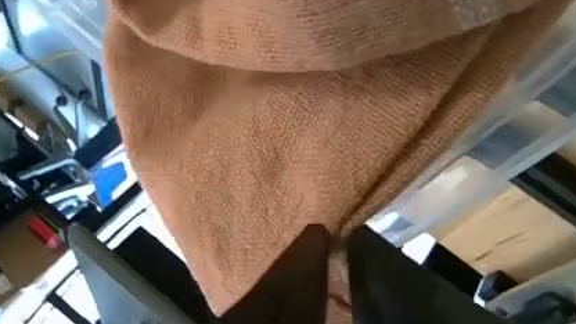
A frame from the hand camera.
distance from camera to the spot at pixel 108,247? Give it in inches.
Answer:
18.2 in
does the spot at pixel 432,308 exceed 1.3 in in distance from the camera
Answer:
Yes
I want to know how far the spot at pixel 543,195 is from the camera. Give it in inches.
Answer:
9.7 in
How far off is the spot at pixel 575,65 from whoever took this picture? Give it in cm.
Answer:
20.9 cm
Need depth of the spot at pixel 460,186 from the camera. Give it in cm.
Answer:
28.2 cm
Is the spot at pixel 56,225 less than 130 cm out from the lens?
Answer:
No
